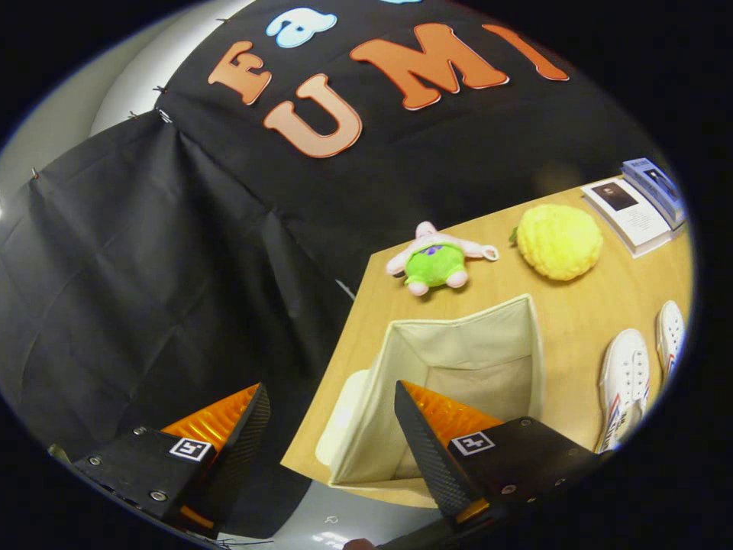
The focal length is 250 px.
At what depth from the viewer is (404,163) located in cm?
66.7

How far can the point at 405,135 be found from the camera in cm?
59.9

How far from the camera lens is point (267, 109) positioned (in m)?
0.608

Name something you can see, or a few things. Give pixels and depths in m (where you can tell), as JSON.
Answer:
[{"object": "black cloth wall", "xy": [139, 251], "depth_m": 0.492}, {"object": "storage box", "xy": [445, 359], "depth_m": 0.335}, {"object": "light wooden table", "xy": [586, 321]}, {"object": "small plush toy", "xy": [437, 260], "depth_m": 0.483}]

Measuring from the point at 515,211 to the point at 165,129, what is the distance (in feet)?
4.419

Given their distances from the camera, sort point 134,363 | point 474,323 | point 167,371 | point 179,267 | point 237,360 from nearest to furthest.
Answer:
point 474,323
point 134,363
point 167,371
point 179,267
point 237,360

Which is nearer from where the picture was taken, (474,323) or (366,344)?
(474,323)

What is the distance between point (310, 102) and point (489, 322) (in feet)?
2.582

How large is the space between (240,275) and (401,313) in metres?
0.587

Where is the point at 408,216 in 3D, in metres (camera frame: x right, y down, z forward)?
(0.143, -0.219, 0.798)

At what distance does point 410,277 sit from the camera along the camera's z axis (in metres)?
0.521

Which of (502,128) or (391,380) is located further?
(502,128)

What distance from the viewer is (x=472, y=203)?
2.264ft

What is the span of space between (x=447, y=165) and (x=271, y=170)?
60.2 cm

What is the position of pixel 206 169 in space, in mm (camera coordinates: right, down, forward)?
(-596, -486, 743)

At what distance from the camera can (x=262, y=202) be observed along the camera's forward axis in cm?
90.3

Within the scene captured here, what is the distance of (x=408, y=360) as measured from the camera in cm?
32.0

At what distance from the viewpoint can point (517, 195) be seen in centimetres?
61.1
